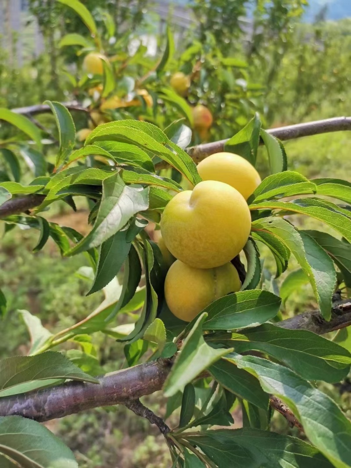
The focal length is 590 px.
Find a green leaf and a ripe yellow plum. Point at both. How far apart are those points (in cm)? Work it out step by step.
Green leaf: at (147, 143), depth: about 32.3 cm
Ripe yellow plum: at (206, 224), depth: about 31.6 cm
Gap across the image: about 5.4 cm
Depth gap = 32.3 - 31.6 = 0.7 cm
Total distance = sqrt(gap across the image^2 + depth gap^2) = sqrt(5.4^2 + 0.7^2) = 5.4 cm
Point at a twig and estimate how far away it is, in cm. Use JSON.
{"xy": [147, 414], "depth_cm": 34.1}
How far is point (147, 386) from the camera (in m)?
0.317
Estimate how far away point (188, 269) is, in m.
0.336
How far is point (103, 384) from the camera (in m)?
0.321
